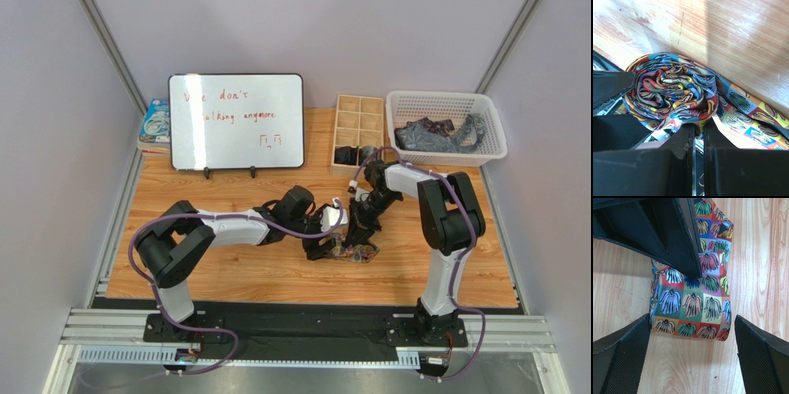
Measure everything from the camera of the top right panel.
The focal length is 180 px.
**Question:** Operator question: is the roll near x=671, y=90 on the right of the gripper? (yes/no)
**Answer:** No.

